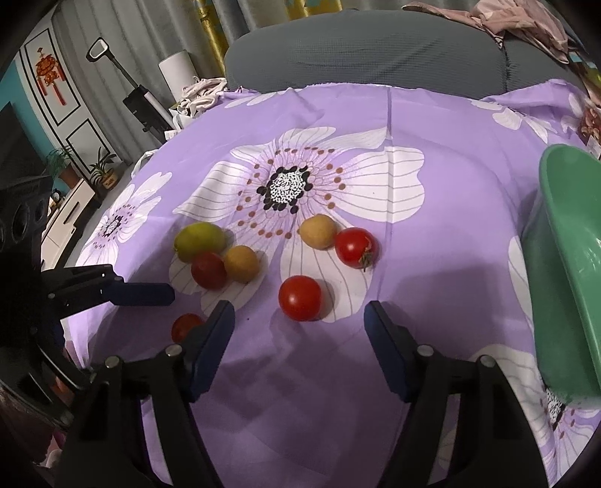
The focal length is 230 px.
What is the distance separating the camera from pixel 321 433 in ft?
0.30

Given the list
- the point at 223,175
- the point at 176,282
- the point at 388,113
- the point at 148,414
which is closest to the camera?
the point at 148,414

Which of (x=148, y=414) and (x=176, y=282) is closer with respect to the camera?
(x=148, y=414)

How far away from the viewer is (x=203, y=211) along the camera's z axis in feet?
0.70

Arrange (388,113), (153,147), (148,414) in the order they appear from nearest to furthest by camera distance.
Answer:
(148,414), (388,113), (153,147)

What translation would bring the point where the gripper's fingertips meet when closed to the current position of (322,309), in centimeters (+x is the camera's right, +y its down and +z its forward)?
(1.2, 0.5, 1.6)

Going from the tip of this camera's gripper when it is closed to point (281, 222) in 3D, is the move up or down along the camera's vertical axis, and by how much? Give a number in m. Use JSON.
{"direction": "up", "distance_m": 0.056}

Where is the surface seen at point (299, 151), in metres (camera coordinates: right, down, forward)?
(-0.002, -0.092, 0.213)

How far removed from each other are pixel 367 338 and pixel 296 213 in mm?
118

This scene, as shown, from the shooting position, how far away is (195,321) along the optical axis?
142mm

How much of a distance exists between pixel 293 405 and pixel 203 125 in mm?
533

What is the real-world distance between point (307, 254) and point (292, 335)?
0.06m

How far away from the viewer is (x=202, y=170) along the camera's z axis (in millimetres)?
292

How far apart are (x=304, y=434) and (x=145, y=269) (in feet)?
0.59

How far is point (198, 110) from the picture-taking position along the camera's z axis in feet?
1.85

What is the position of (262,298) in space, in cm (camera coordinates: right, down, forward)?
(-2.8, 3.8, 16.1)

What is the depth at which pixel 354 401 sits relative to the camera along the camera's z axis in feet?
0.33

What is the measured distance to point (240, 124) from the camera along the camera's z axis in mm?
364

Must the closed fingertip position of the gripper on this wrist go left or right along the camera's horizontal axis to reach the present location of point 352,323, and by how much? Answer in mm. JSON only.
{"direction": "right", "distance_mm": 30}

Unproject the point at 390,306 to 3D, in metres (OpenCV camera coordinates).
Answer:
(0.052, 0.036, 0.125)

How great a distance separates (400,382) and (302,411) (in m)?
0.07

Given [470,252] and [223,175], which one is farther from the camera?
[223,175]

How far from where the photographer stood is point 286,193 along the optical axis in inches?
8.04

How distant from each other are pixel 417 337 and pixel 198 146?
1.383ft

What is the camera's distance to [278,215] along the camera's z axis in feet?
0.66

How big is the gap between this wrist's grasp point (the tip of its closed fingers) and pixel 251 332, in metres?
0.04
